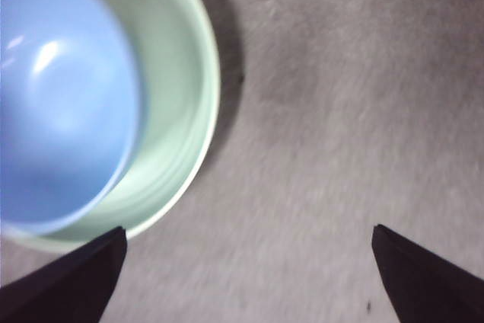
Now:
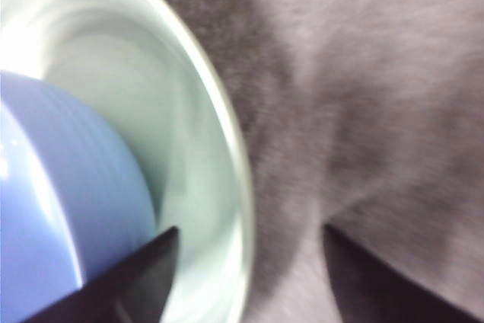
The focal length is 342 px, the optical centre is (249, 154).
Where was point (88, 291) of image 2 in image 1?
on the gripper
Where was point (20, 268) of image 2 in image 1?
out of view
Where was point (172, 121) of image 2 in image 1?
out of view
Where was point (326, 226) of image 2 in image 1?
on the gripper
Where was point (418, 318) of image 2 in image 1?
on the gripper
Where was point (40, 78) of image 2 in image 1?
out of view
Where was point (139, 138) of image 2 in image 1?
out of view
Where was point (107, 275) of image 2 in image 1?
on the gripper
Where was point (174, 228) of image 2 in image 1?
on the gripper
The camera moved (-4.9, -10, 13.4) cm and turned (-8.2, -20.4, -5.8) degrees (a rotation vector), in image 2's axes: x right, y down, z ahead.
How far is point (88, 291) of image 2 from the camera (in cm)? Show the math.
In image 1: it moves with the camera, so can't triangulate
Depth: about 8.0 cm
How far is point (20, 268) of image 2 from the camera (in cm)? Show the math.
In image 1: out of view, so can't triangulate
Depth: about 15.8 cm
